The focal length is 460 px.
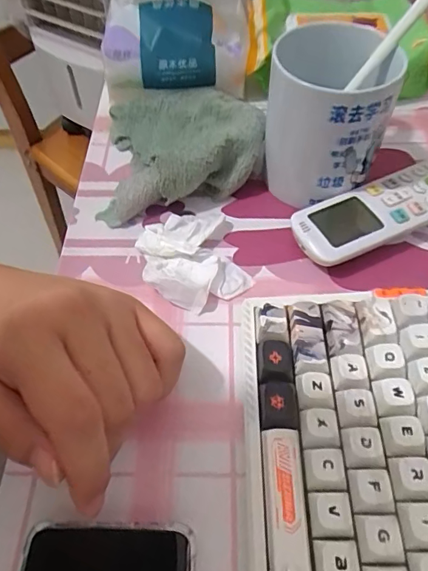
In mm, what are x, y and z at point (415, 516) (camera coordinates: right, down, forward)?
(85, 97, 193)

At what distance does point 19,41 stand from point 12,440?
76.1 cm

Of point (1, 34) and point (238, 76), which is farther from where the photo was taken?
point (1, 34)

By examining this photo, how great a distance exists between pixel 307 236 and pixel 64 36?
0.586 metres

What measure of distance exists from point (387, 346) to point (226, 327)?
0.095 m

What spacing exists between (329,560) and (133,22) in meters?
0.387

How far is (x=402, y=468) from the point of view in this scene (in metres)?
0.205

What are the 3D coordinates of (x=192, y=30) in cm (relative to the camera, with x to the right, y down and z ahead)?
(-1.7, -20.3, 36.6)

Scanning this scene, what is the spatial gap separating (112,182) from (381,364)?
0.234 m

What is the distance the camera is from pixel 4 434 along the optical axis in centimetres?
19.2

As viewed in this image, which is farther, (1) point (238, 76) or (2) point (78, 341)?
(1) point (238, 76)

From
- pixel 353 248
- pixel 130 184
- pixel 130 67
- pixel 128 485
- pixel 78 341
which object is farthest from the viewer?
pixel 130 67

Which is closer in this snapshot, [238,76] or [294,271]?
[294,271]

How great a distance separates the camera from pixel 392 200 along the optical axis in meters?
0.316

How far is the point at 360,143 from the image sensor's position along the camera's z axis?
11.60 inches

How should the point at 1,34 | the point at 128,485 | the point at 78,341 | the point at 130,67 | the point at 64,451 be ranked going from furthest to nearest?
the point at 1,34 → the point at 130,67 → the point at 128,485 → the point at 78,341 → the point at 64,451

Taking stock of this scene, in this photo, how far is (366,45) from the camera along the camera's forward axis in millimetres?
293

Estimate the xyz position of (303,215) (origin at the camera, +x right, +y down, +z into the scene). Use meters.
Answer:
(0.061, -0.047, 0.312)

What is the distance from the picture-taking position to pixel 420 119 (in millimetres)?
401

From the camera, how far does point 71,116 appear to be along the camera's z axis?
0.834m

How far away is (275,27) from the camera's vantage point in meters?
0.425

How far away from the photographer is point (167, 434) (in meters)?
0.249

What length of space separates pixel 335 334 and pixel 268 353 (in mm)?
38
